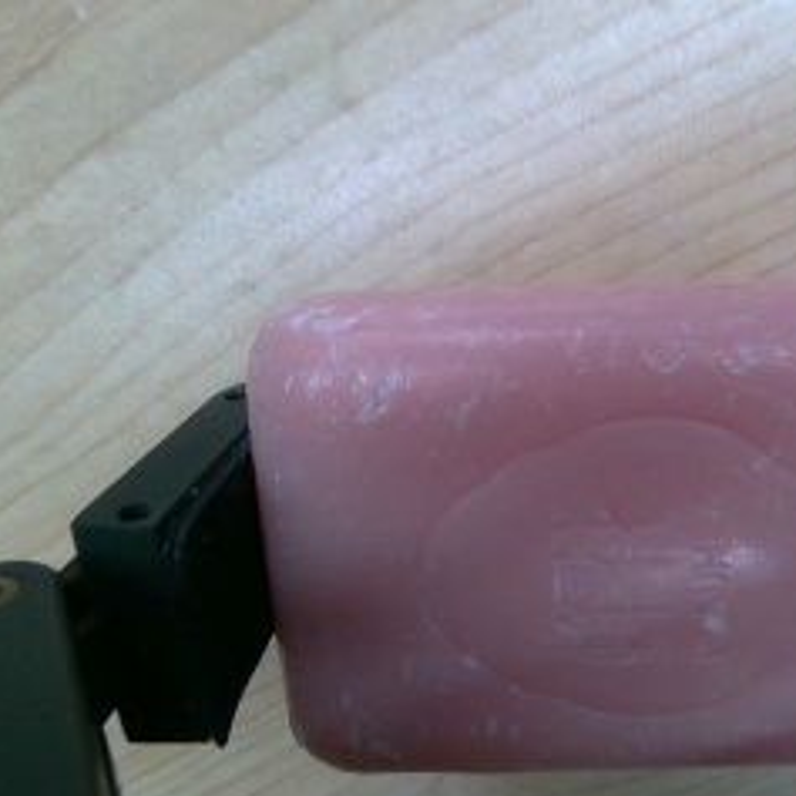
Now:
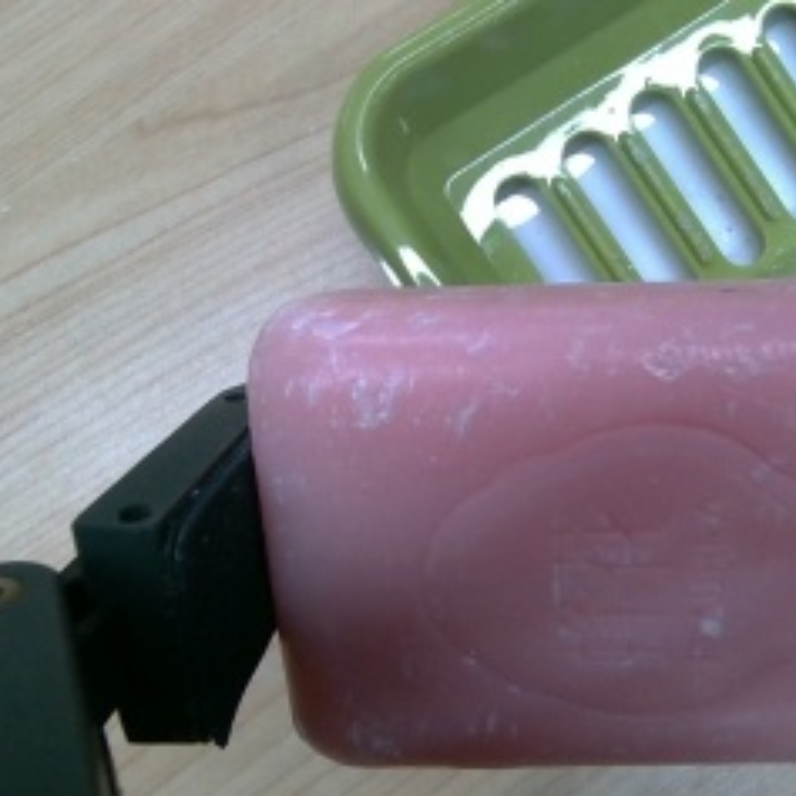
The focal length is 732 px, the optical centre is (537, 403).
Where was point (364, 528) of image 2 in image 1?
moved
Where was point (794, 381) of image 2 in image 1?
moved
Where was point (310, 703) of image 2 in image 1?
on the gripper
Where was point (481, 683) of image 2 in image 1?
moved
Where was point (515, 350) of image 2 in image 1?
moved
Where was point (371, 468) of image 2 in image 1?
moved
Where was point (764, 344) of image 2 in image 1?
moved
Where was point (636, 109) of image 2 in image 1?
out of view
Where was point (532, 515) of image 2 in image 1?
moved
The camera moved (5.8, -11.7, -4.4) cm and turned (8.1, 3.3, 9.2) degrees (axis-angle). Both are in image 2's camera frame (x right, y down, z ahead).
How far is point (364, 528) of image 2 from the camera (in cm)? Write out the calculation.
Same point in image 1: it moved, so can't triangulate
Estimated depth ≈ 7.3 cm
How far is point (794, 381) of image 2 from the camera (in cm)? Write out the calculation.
Same point in image 1: it moved, so can't triangulate
Estimated depth ≈ 6.8 cm
